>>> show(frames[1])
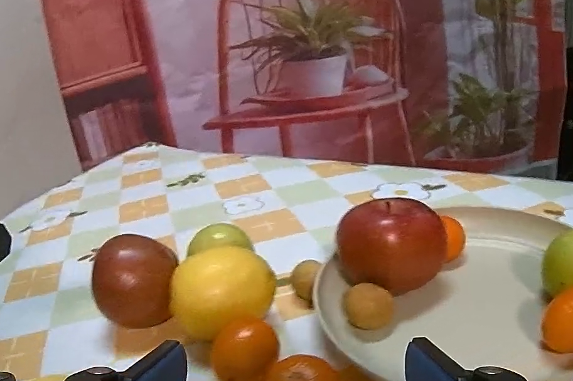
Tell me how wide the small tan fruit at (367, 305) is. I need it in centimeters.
Approximately 2.9 centimetres.
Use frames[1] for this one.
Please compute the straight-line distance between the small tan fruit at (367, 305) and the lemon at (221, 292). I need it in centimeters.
Approximately 8.2 centimetres.
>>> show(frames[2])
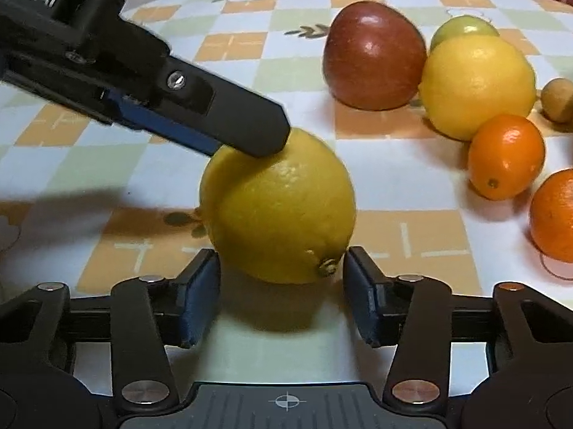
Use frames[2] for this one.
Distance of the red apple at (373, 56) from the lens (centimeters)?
Approximately 23.6 centimetres.
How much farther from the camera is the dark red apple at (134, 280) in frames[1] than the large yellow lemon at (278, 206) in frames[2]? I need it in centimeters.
14.5 centimetres.
